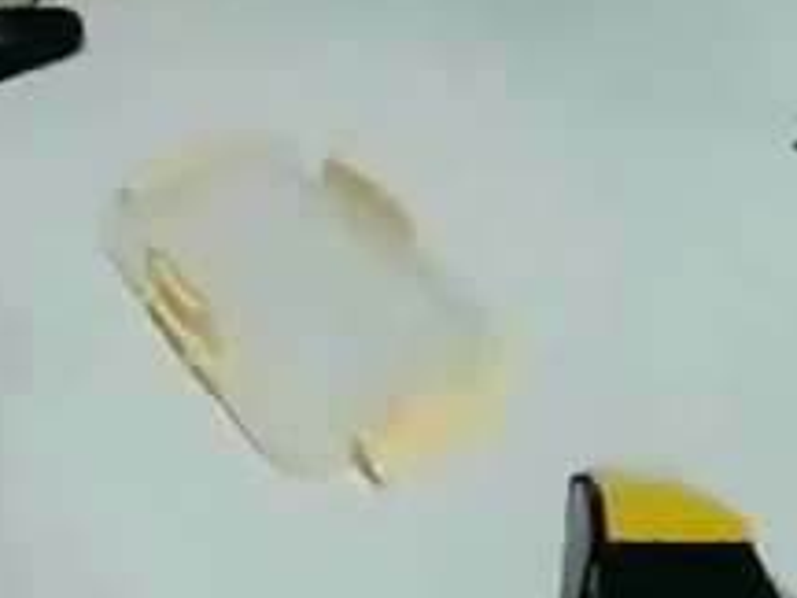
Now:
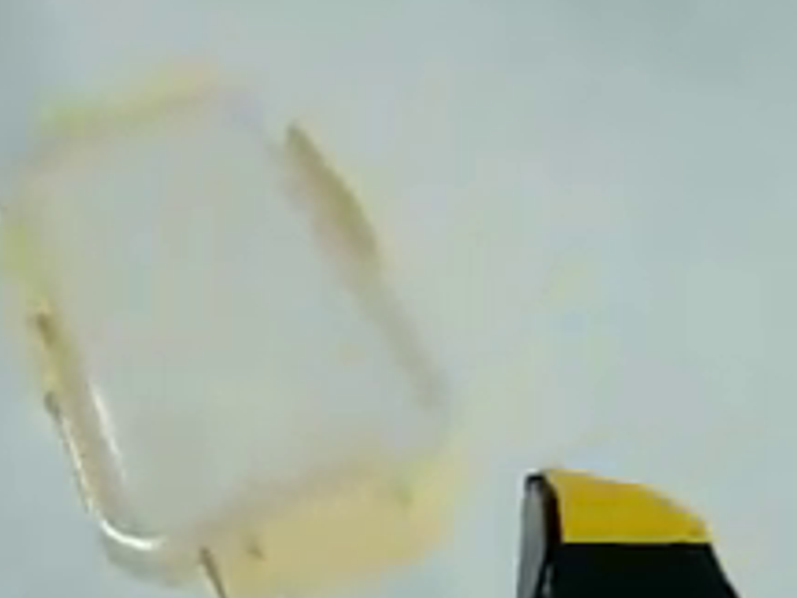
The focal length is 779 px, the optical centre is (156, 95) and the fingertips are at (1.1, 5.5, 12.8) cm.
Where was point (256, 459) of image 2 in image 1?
[361, 385]
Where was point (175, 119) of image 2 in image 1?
[230, 171]
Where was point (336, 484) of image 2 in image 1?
[425, 393]
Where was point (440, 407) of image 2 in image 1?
[487, 328]
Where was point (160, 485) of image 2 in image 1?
[297, 416]
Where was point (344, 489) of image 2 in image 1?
[433, 394]
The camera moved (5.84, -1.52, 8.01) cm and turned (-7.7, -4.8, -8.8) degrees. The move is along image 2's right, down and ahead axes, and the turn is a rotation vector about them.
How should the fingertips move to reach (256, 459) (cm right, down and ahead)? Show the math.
Match in image 1: (361, 385)
Lens distortion: large, but it mostly cancels out here
Without the rotation = (361, 385) rotated by (7.7, 4.8, 8.8) degrees = (383, 308)
Parallax in y = 308 − 459 = -151 px
Pixels from centre = 308 − 95 = 213 px
Depth = (focal length × move down − pixels from centre × move ahead) ÷ parallax = (779 × (-1.52) − 213 × 8.01) ÷ (-151) = (-1184.08 − 1706.13) ÷ (-151) = -2890.21 ÷ (-151) = 19.1 cm
Right of the camera ≈ 2.7 cm
Down from the camera ≈ 9.7 cm
Offset = (right, down, depth) − fingertips = (2.7, 9.7, 19.1) − (1.1, 5.5, 12.8) = (1.6, 4.2, 6.3) cm
Would the fingertips close on that exact spot? no
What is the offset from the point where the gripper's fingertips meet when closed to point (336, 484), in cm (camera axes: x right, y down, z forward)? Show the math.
Match in image 1: (425, 393)
Lens distortion: large, but it mostly cancels out here
Without the rotation = (425, 393) rotated by (7.7, 4.8, 8.8) degrees = (445, 327)
Parallax in y = 327 − 484 = -157 px
Pixels from centre = 327 − 95 = 232 px
Depth = (focal length × move down − pixels from centre × move ahead) ÷ parallax = (779 × (-1.52) − 232 × 8.01) ÷ (-157) = (-1184.08 − 1858.32) ÷ (-157) = -3042.4 ÷ (-157) = 19.4 cm
Right of the camera ≈ 5.0 cm
Down from the camera ≈ 10.9 cm
Offset = (right, down, depth) − fingertips = (5.0, 10.9, 19.4) − (1.1, 5.5, 12.8) = (3.9, 5.4, 6.6) cm
Would the fingertips close on that exact spot? no
